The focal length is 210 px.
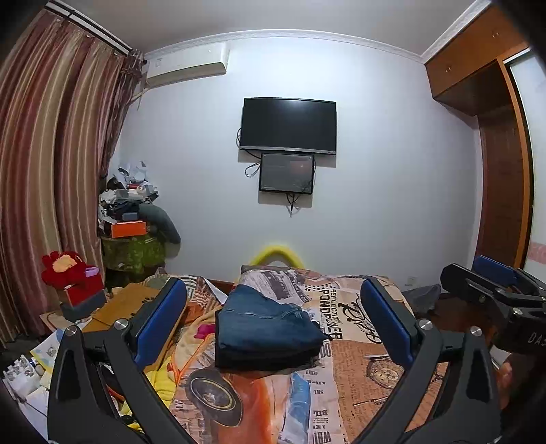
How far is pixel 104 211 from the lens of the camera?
1.376 m

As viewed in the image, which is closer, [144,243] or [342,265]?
[144,243]

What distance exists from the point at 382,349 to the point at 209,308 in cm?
80.6

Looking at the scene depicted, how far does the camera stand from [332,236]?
163.6cm

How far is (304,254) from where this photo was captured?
167.1 cm

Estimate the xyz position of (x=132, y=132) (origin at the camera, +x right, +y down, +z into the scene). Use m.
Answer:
(-1.450, -0.902, 1.656)

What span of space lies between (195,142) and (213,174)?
1.109 feet

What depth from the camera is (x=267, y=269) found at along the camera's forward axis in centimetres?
92.2

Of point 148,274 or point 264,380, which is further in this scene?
point 148,274

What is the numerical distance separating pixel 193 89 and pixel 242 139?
774 millimetres

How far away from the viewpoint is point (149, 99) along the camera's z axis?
63.44 inches

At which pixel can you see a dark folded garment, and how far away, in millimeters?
(263, 359), 410 millimeters

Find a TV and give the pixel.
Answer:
[288, 125]

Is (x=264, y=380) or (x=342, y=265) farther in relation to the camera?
(x=342, y=265)

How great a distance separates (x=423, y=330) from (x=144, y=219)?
1677mm

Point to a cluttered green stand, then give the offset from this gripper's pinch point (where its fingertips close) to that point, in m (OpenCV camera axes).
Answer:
(133, 249), offset (-1.031, 0.184, 1.152)

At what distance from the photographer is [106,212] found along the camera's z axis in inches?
54.30

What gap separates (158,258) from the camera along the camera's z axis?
5.265ft

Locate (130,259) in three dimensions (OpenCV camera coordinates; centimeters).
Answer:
(-106.6, 29.0, 127.7)

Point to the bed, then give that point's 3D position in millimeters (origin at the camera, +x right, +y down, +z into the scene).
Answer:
(375,376), at (264, 403, 379)

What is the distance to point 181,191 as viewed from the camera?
5.533 feet
